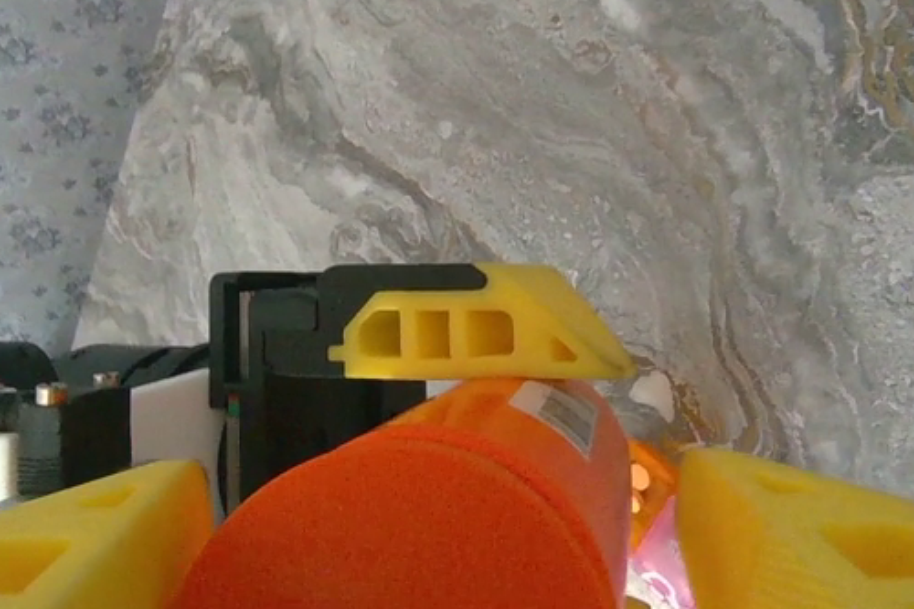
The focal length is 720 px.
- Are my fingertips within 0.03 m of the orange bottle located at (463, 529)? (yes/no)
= yes
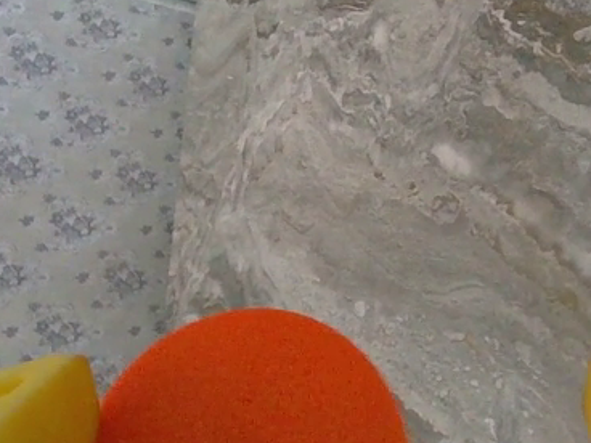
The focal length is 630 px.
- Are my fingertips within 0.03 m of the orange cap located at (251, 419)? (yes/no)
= yes
